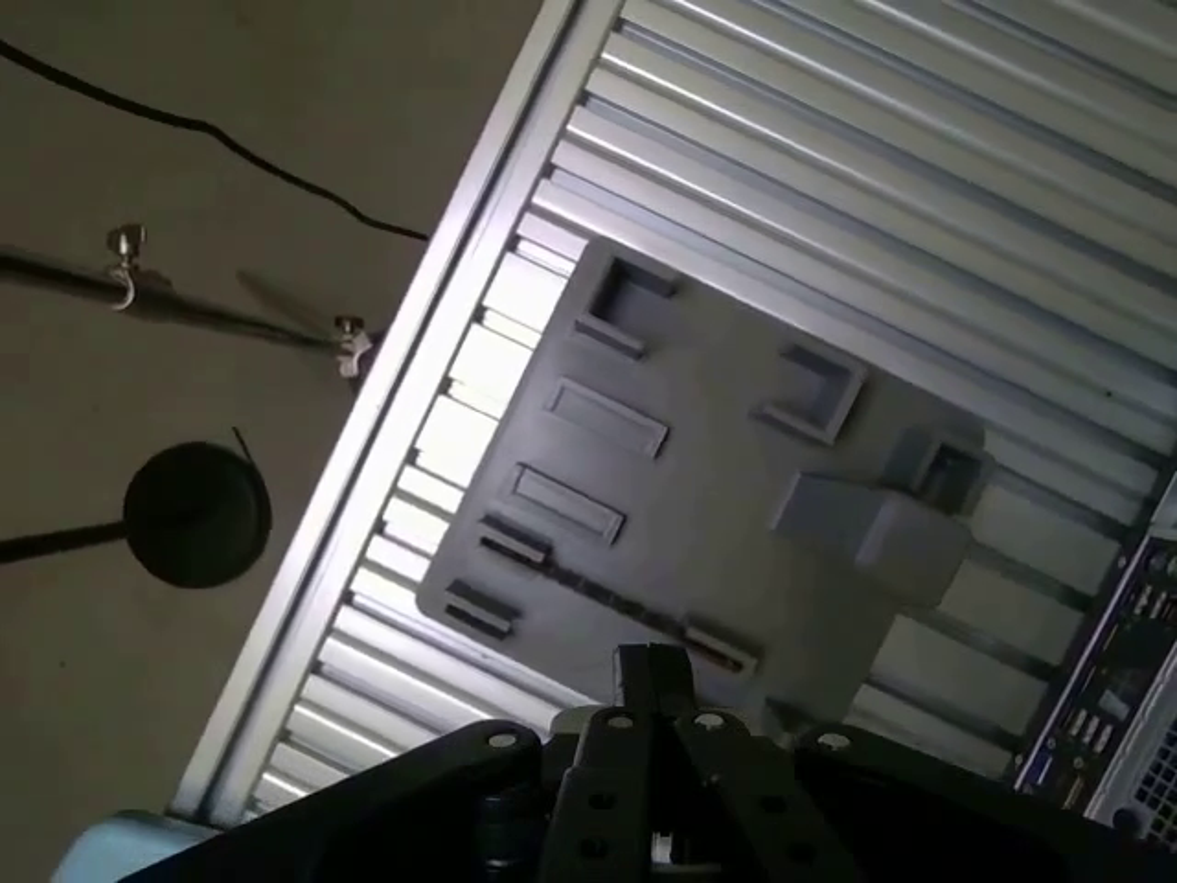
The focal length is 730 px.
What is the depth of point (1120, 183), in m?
0.349
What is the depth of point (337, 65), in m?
1.143
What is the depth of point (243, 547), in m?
1.169
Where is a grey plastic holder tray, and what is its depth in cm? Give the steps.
Position in the image: (622, 516)
Edge pixels: (503, 420), (897, 611)
Size in the image = √((897 - 503)² + (611 - 420)²) = 438 px
Actual size ≈ 21.5 cm
Distance from the camera = focal length × actual size / size in the image = 730 × 21.5 / 438 = 35.8 cm
